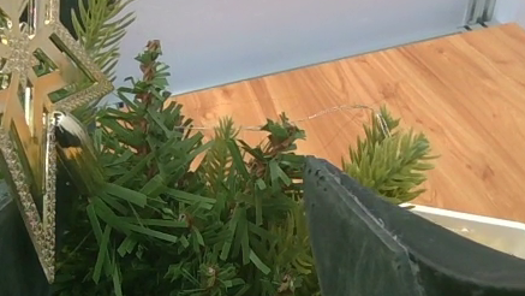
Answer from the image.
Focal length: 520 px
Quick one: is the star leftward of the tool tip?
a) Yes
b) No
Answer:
a)
